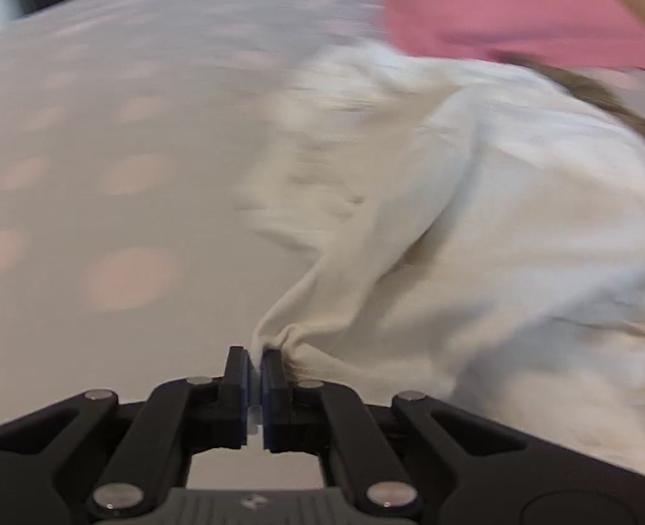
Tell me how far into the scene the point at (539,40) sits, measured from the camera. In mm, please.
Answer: About 490 mm.
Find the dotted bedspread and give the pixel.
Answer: (46,216)
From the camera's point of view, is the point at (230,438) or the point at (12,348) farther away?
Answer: The point at (12,348).
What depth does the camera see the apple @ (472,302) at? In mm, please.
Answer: Not in the image.
